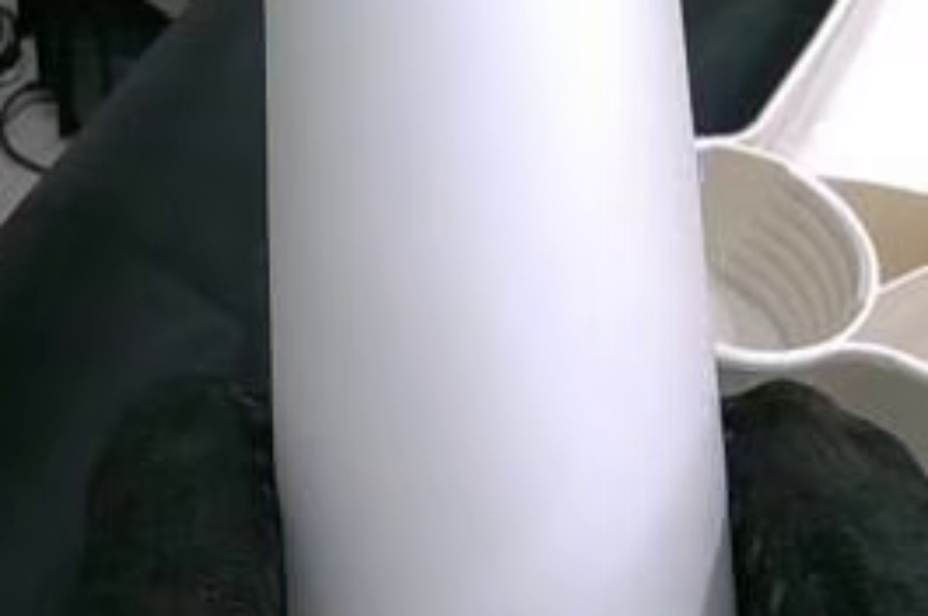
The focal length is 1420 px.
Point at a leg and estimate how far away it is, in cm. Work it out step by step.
Position in the image: (488, 372)
Edges: (273, 413), (714, 400)
Apparent size = sqrt((714 - 273)**2 + (413 - 400)**2) = 441 px
True size ~ 2.6 cm
Distance from the camera = focal length * true size / apparent size = 1420 * 2.6 / 441 = 8.4 cm
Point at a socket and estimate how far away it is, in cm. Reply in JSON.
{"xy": [786, 250], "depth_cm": 24.9}
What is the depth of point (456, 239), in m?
0.08
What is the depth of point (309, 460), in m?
0.08
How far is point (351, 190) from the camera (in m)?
0.09
